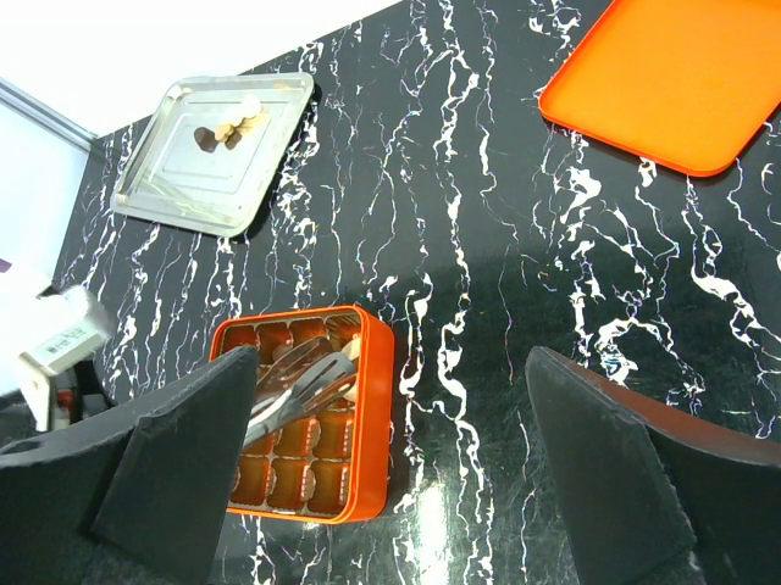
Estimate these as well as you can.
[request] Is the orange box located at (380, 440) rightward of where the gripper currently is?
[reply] no
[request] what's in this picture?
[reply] a gripper's two dark fingers reach over a black marble-look table with white veins, where there's a silver tray holding some small brown and tan pieces, an orange divided box with tongs in it, and a flat orange tray, plus part of a white and black device at the left edge.
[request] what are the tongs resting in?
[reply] the tongs are resting in the orange box with the small compartments.
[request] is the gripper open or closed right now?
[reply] the gripper is open, with a wide gap between its two dark fingers.
